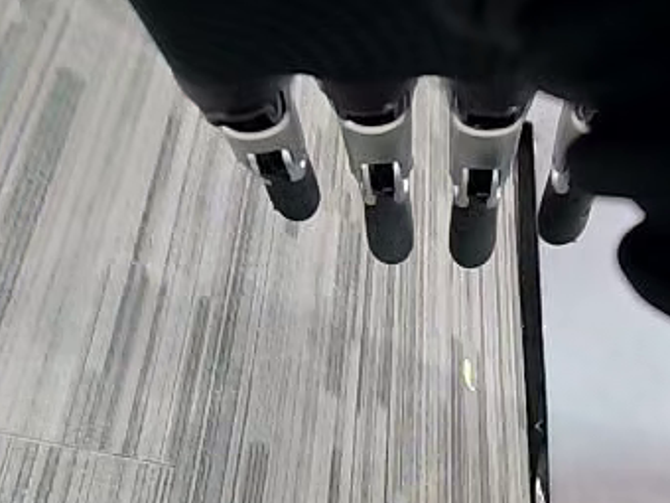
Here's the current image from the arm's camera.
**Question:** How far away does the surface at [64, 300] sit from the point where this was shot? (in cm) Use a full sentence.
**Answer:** The surface at [64, 300] appears at a camera distance of 64.5 cm.

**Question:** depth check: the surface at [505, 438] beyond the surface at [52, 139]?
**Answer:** yes

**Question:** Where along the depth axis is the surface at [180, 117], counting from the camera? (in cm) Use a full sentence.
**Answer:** The depth at the surface at [180, 117] is 82.3 cm.

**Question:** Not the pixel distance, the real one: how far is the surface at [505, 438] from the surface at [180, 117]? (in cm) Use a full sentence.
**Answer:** Taking depth into account, the surface at [505, 438] and the surface at [180, 117] are 69.1 cm apart.

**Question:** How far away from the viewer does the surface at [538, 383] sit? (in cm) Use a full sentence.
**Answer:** From the lens, the surface at [538, 383] is about 107.6 cm away.

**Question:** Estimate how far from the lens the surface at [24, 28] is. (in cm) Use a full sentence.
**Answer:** The estimated depth of the surface at [24, 28] from the camera is 73.6 cm.

